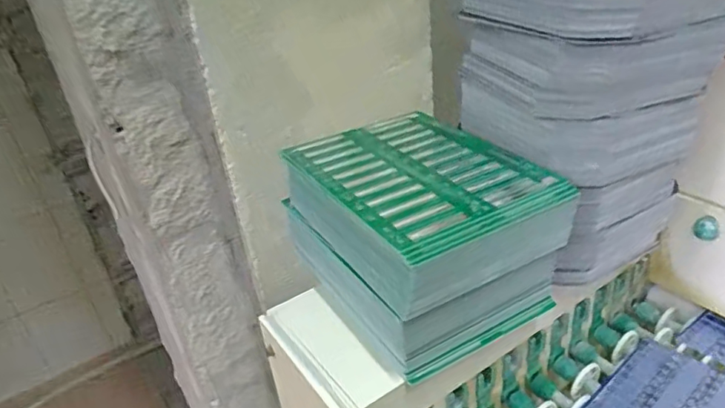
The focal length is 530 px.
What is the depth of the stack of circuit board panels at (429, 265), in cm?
48.8
